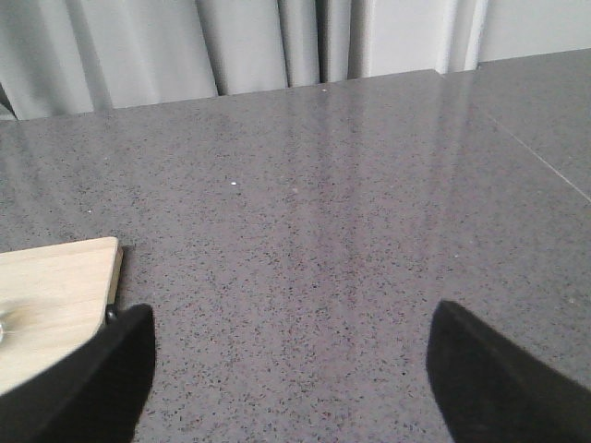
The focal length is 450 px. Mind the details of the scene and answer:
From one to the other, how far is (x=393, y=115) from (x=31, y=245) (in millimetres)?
455

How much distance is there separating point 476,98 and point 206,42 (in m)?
0.40

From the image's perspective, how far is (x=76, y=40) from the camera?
63.5cm

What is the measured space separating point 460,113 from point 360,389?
43.4cm

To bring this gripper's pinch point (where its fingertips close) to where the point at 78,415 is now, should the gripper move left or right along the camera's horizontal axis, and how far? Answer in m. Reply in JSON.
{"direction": "left", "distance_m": 0.035}

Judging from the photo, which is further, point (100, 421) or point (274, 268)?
point (274, 268)

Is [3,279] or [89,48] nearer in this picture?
[3,279]

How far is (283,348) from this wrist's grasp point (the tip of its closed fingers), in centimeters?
22.6

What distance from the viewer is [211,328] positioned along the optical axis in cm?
35.1

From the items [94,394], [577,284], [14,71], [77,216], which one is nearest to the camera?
[94,394]

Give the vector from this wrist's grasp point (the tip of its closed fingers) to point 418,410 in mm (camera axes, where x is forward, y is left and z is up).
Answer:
(175, -76, -96)

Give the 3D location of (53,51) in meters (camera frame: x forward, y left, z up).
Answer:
(0.636, 0.343, 0.224)

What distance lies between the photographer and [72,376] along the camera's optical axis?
8.0cm

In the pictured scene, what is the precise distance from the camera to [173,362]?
1.075 ft

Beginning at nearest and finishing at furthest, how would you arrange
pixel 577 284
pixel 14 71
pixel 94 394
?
pixel 94 394, pixel 577 284, pixel 14 71

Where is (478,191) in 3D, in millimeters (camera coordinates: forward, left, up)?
(474, -187, 21)

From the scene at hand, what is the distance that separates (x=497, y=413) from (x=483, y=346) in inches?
0.60

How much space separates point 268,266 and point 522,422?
1.102 ft

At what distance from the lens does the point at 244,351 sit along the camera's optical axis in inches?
13.09

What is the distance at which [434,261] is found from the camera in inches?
15.57

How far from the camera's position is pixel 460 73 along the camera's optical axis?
28.31 inches

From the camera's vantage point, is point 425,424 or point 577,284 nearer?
point 425,424

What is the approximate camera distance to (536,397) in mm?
74

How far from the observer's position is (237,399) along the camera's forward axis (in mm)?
304

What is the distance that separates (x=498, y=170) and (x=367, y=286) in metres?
0.23

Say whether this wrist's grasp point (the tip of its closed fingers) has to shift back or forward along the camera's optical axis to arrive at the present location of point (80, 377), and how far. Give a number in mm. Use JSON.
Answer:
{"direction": "back", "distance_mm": 38}

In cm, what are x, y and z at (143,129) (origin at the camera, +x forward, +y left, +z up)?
(62.0, 21.3, 11.2)
